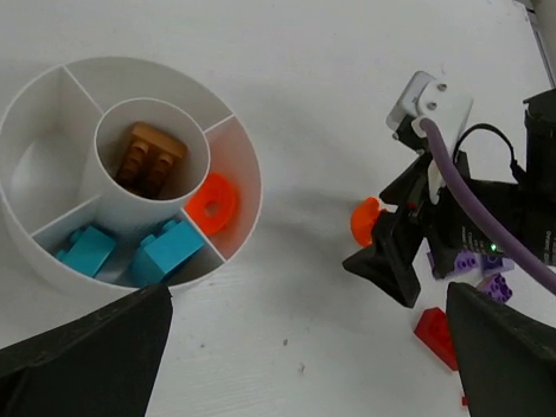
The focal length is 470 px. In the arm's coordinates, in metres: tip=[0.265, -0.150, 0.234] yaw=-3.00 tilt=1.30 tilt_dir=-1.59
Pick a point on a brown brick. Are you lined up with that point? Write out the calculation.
Brown brick: at (145, 155)
Going straight down, the gripper lands at: (154, 362)
Error right in the picture ≈ -0.039 m
Error up in the picture ≈ 0.113 m
Picture right, in the arm's axes = (cos(yaw), sin(yaw)) = (cos(-3.00), sin(-3.00)) = (-0.990, -0.141)
Picture up, in the arm's axes = (-sin(yaw), cos(yaw)) = (0.141, -0.990)
Move = error right * picture right + error up * picture up = -0.039 * (-0.990, -0.141) + 0.113 * (0.141, -0.990) = (0.055, -0.106) m
Goal = tip + move = (0.265, -0.150) + (0.055, -0.106) = (0.320, -0.256) m
Distance to move = sqrt(0.055^2 + (-0.106)^2) = 0.119 m
Lined up (within 0.02 m)? 0.119 >= 0.02, so no
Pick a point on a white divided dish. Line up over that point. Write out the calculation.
White divided dish: at (12, 140)
Going straight down, the gripper lands at: (154, 362)
Error right in the picture ≈ -0.108 m
Error up in the picture ≈ 0.110 m
Picture right, in the arm's axes = (cos(yaw), sin(yaw)) = (cos(-3.00), sin(-3.00)) = (-0.990, -0.141)
Picture up, in the arm's axes = (-sin(yaw), cos(yaw)) = (0.141, -0.990)
Move = error right * picture right + error up * picture up = -0.108 * (-0.990, -0.141) + 0.110 * (0.141, -0.990) = (0.122, -0.094) m
Goal = tip + move = (0.265, -0.150) + (0.122, -0.094) = (0.387, -0.244) m
Distance to move = sqrt(0.122^2 + (-0.094)^2) = 0.154 m
Already lined up (within 0.02 m)? 0.154 >= 0.02, so no
